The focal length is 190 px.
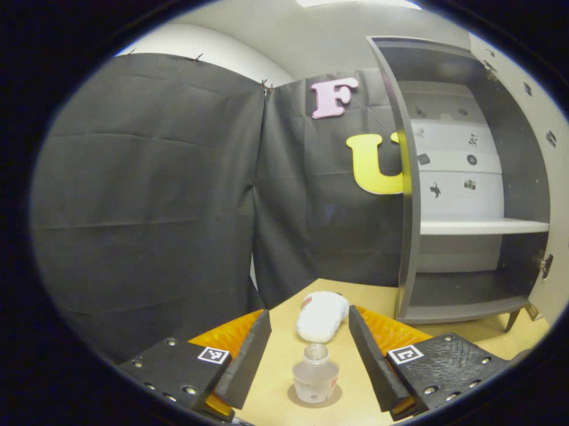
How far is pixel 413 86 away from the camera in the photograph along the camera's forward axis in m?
0.452

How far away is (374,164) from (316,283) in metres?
0.658

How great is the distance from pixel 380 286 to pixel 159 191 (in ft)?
3.448

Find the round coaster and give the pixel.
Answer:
[294,397]

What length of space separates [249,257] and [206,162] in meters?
0.600

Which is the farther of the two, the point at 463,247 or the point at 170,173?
the point at 170,173

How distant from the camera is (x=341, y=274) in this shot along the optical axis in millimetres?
814

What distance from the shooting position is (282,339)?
0.392 metres

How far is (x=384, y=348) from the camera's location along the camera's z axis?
0.067 meters

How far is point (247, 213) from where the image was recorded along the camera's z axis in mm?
1009

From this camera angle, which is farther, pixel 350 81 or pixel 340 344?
pixel 350 81

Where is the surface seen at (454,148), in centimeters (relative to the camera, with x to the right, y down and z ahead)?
(55.1, -25.5, 39.9)

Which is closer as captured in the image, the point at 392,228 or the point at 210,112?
the point at 392,228

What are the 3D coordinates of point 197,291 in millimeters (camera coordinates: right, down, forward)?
(-414, 402, 733)

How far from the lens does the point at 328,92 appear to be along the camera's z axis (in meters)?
0.866

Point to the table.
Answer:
(280, 378)

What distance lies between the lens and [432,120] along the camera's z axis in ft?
1.431

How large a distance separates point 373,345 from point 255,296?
105.3 cm

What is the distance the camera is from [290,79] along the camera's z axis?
2117mm
